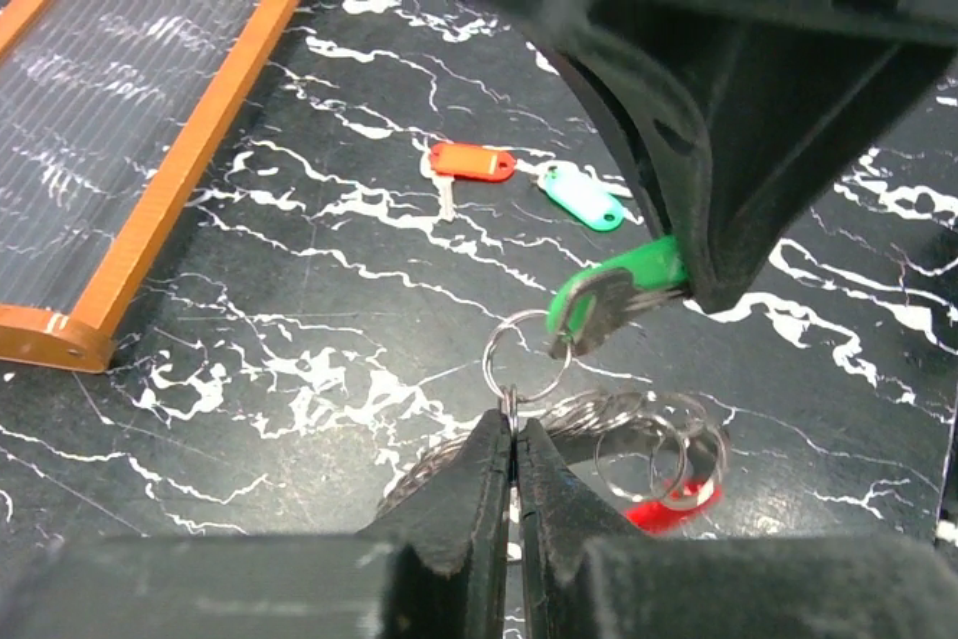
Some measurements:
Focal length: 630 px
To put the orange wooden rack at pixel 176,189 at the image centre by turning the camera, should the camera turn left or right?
Left
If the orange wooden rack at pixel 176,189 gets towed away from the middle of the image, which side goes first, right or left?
Left
